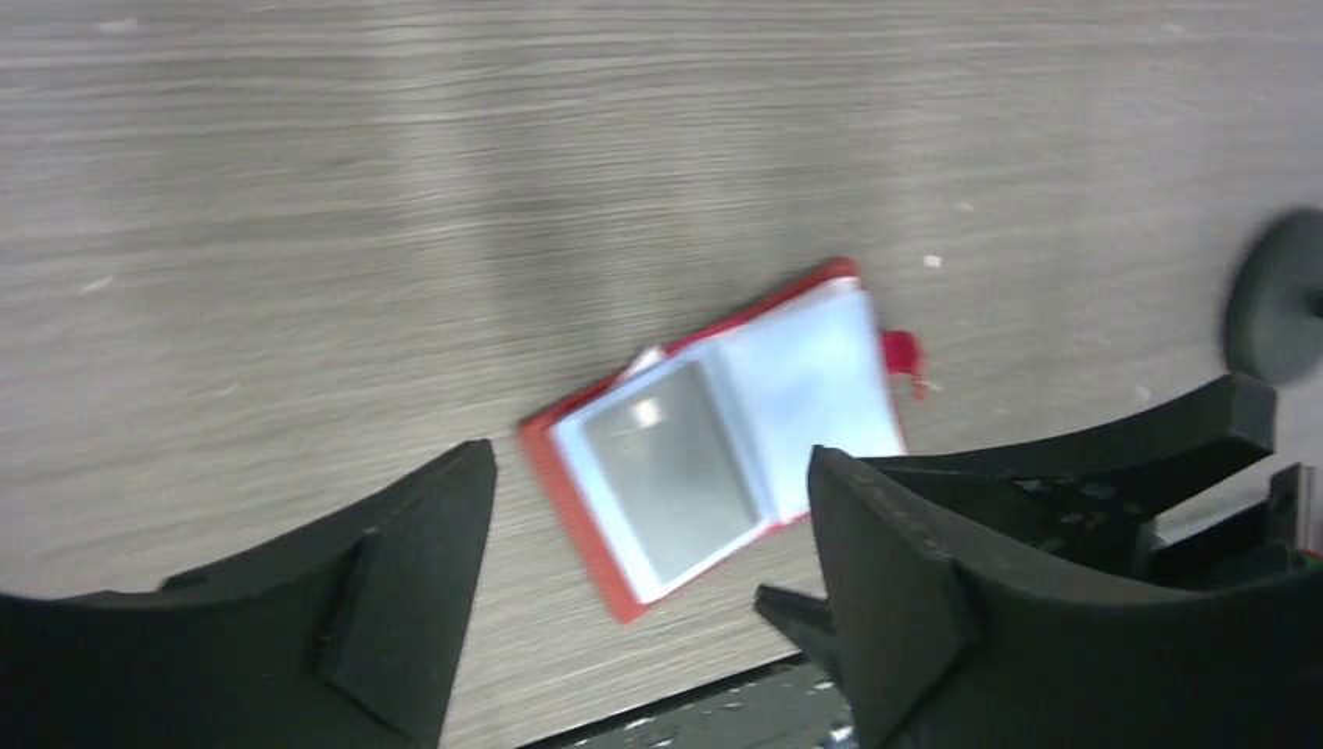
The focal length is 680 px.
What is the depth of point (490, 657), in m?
0.278
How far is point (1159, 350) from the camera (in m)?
0.387
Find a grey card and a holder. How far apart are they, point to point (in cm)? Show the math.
Grey card: at (668, 468), depth ≈ 27.5 cm
Holder: at (812, 375), depth ≈ 28.7 cm
Gap in the image plane ≈ 7.2 cm
Depth gap = 28.7 - 27.5 = 1.2 cm
Total distance = √(gap in the image plane² + depth gap²) = √(7.2² + 1.2²) = 7.3 cm
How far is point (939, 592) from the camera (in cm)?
8.1
